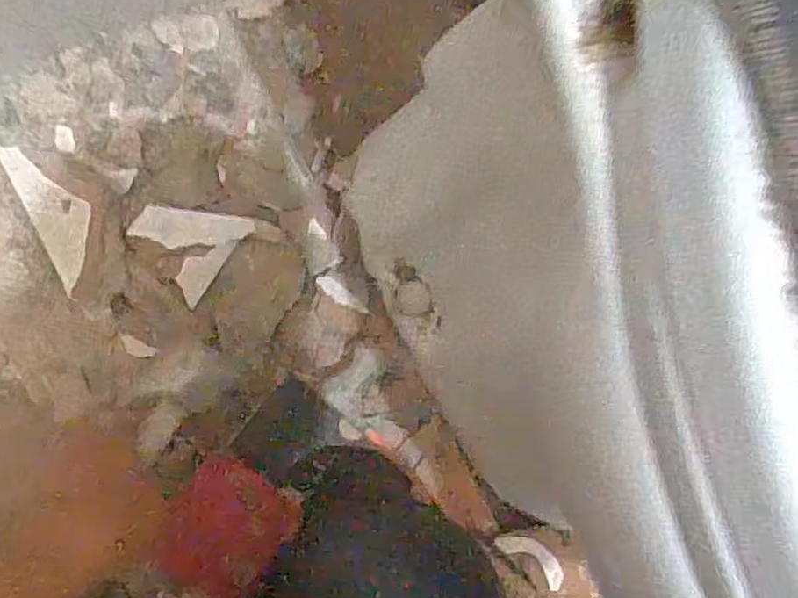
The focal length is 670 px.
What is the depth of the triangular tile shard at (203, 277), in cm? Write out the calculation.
Endpoints: (236, 240), (189, 308)
Actual size ≈ 6.5 cm
Apparent size = √((236 - 189)² + (308 - 240)²) = 83 px
Distance = focal length · actual size / apparent size = 670 · 6.5 / 83 = 52.5 cm
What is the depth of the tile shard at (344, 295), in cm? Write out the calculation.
Endpoints: (318, 276), (365, 314)
Actual size ≈ 4.9 cm
Apparent size = √((365 - 318)² + (314 - 276)²) = 60 px
Distance = focal length · actual size / apparent size = 670 · 4.9 / 60 = 54.7 cm
